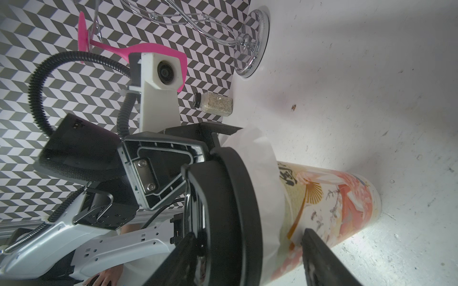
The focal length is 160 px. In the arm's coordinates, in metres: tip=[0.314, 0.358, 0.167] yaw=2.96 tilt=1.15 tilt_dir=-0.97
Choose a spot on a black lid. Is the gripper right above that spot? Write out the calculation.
Black lid: pixel (196, 102)
Where the gripper would land: (236, 237)
Gap right in the image ~ -0.318 m
Gap up in the image ~ 0.243 m
Image right, in the arm's axes = (cos(yaw), sin(yaw)) = (cos(2.96), sin(2.96)) = (-0.984, 0.181)
Image up, in the arm's axes = (-sin(yaw), cos(yaw)) = (-0.181, -0.984)
Move = gap right * image right + gap up * image up = -0.318 * (-0.984, 0.181) + 0.243 * (-0.181, -0.984) = (0.269, -0.297) m
Goal = tip + move = (0.314, 0.358) + (0.269, -0.297) = (0.583, 0.061) m
Length of the move = sqrt(0.269**2 + (-0.297)**2) = 0.401 m
Lined up (within 0.02 m)? 0.401 >= 0.02, so no
